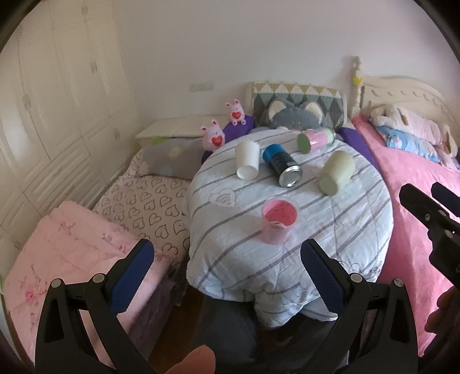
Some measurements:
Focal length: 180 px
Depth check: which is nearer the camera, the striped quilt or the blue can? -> The striped quilt sits closer.
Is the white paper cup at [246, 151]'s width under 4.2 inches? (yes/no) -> yes
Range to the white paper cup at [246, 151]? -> Depth: 17.2 inches.
